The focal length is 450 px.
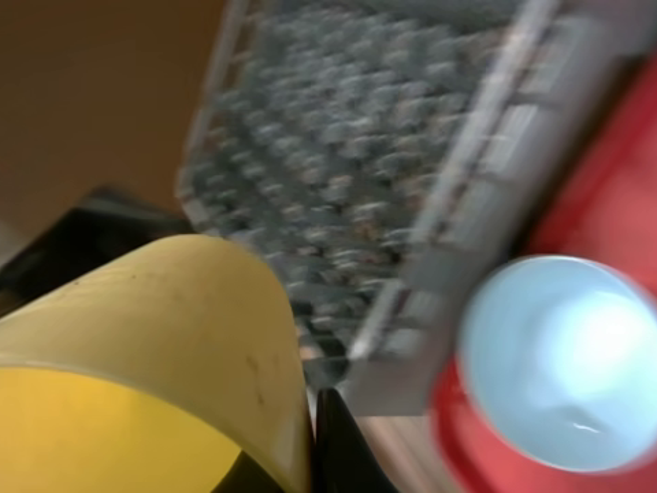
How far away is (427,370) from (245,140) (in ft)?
1.271

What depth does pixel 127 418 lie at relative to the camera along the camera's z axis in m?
0.121

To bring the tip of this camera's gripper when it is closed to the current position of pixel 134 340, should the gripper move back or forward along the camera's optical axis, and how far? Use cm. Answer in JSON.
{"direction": "back", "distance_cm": 2.7}

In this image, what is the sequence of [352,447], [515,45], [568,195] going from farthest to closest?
[568,195] → [515,45] → [352,447]

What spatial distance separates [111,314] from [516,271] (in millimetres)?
265

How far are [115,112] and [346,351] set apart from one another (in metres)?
0.539

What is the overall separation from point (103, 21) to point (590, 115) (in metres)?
0.639

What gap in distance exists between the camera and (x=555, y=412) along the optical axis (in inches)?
11.65

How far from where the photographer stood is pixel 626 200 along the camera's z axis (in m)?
0.284

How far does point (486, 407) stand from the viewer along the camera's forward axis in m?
0.291

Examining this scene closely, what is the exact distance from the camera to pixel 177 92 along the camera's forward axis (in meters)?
0.701

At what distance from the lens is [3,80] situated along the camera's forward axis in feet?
1.979

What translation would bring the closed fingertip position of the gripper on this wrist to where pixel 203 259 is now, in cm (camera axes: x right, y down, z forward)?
(-2.9, -3.1, 2.3)

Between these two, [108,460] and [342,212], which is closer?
[108,460]

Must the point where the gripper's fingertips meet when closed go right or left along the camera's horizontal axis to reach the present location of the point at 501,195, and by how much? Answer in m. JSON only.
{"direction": "right", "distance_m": 0.118}

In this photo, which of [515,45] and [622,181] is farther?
[622,181]

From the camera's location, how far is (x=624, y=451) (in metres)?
0.251

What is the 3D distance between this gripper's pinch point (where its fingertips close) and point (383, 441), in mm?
363

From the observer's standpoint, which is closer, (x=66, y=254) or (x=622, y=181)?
(x=66, y=254)

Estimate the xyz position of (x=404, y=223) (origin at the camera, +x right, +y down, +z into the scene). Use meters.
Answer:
(0.069, -0.021, 0.414)

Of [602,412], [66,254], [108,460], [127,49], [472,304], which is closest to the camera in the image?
[108,460]

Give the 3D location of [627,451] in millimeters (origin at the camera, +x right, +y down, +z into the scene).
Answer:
(164, 112, 250)

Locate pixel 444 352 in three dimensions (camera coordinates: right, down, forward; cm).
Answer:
(9.1, 8.3, 35.4)

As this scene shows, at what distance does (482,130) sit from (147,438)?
0.762 ft

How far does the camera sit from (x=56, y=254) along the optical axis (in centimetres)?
21.3

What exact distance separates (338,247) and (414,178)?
0.352 feet

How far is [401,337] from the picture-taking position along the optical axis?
327 millimetres
